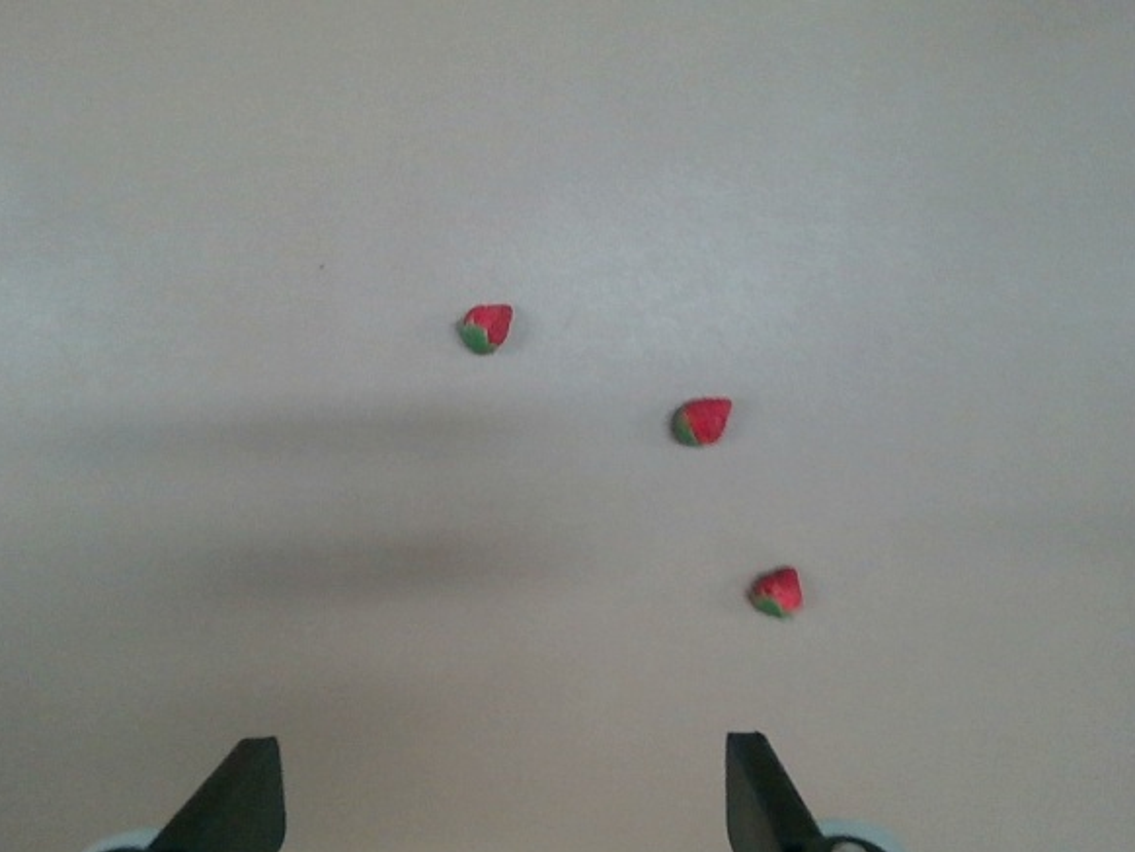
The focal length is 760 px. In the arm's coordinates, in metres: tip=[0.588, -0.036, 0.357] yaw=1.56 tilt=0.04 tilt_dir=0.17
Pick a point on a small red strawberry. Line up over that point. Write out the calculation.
Small red strawberry: pixel (482, 330)
Where the gripper would land: (530, 475)
Gap right in the image ≈ -0.029 m
Gap up in the image ≈ 0.099 m
Image right, in the arm's axes = (cos(yaw), sin(yaw)) = (cos(1.56), sin(1.56)) = (0.011, 1.000)
Image up, in the arm's axes = (-sin(yaw), cos(yaw)) = (-1.000, 0.011)
Move = gap right × image right + gap up × image up = -0.029 × (0.011, 1.000) + 0.099 × (-1.000, 0.011) = (-0.099, -0.028) m
Goal = tip + move = (0.588, -0.036) + (-0.099, -0.028) = (0.489, -0.064) m
Distance to move = √((-0.099)² + (-0.028)²) = 0.103 m
Lined up already (within 0.02 m)? 0.103 ≥ 0.02, so no
